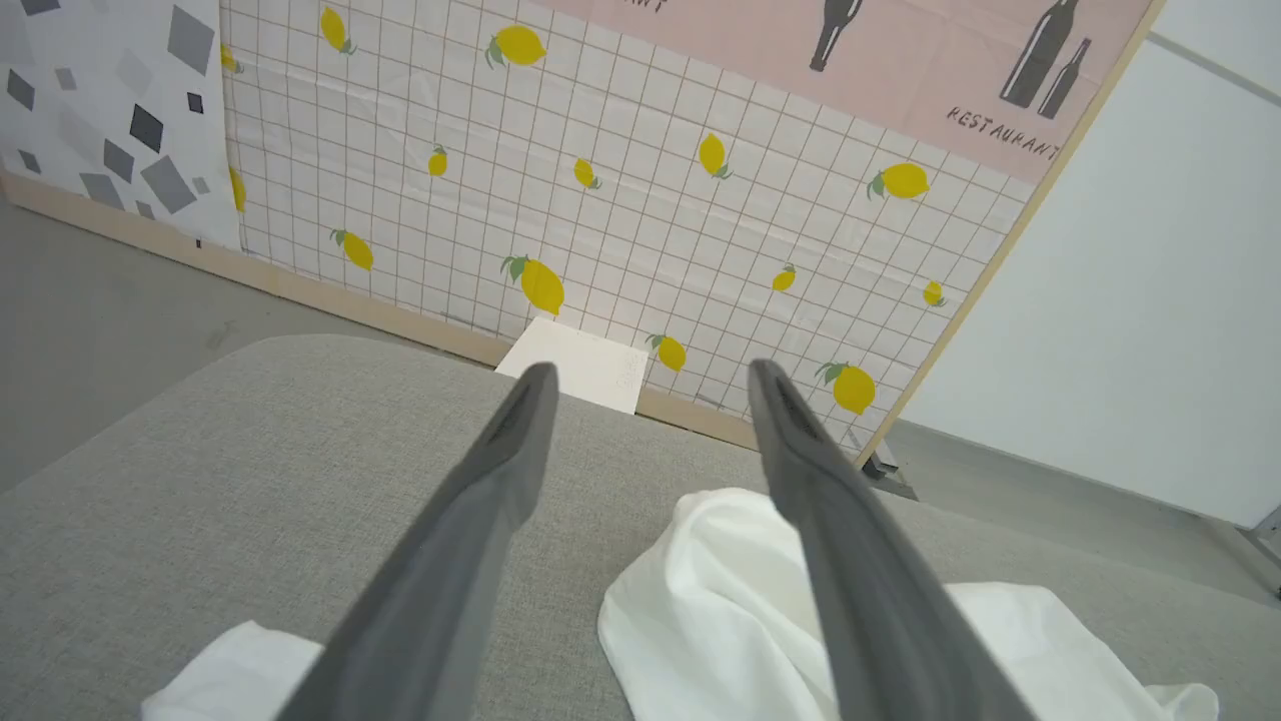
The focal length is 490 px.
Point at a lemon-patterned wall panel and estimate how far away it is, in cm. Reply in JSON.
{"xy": [619, 200], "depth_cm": 76.8}
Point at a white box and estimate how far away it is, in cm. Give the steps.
Position in the image: (581, 366)
Endpoints: (516, 341), (643, 381)
Span in the image = √((643 - 516)² + (381 - 341)²) = 133 px
Real span ≈ 22.2 cm
Distance = focal length × real span / span in the image = 490 × 22.2 / 133 = 81.8 cm
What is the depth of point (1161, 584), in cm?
38.7
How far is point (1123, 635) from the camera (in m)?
0.31
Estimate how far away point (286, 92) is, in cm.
74.1
